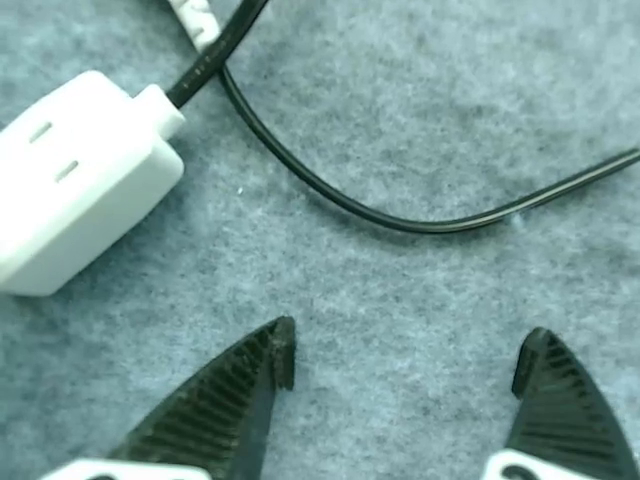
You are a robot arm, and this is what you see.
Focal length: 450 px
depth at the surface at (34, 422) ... 11.7 centimetres
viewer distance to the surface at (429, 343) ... 12.1 centimetres
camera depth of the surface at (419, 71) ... 11.9 centimetres
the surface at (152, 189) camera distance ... 10.6 centimetres
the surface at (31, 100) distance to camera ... 11.4 centimetres
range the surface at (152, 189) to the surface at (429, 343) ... 8.0 centimetres
